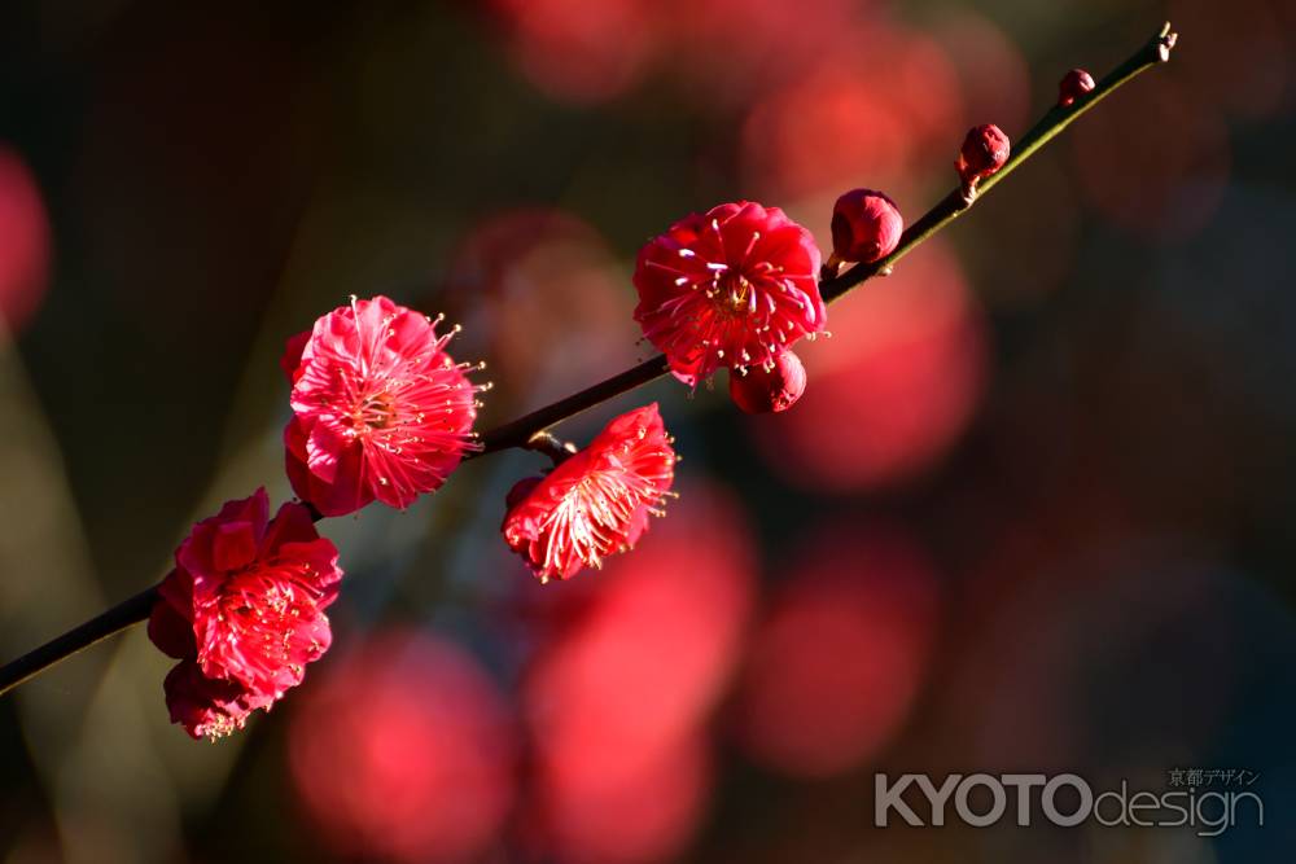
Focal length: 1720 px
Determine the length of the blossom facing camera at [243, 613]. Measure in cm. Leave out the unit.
2.8
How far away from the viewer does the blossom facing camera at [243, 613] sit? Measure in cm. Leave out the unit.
19.5
